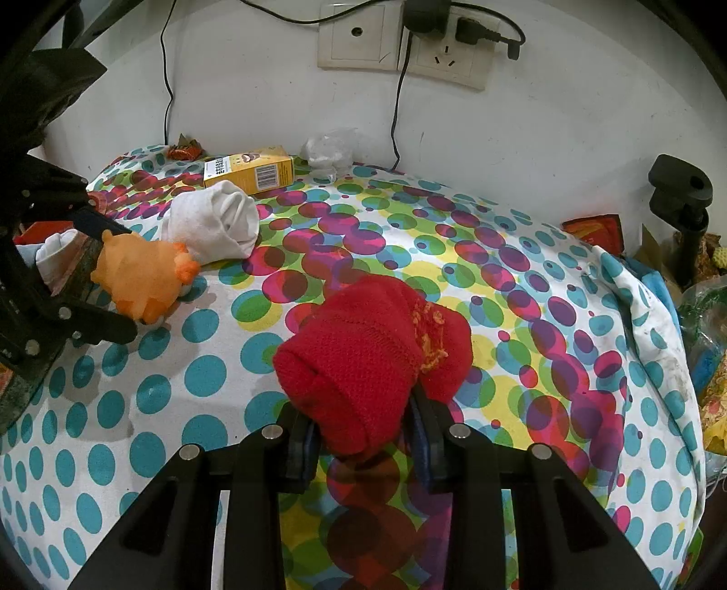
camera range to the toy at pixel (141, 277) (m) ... 0.11
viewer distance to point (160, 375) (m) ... 0.12
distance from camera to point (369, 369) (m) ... 0.08
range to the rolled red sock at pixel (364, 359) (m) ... 0.08
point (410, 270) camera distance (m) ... 0.18
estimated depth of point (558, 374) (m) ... 0.14
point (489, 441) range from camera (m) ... 0.07
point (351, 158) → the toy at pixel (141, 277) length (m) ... 0.23
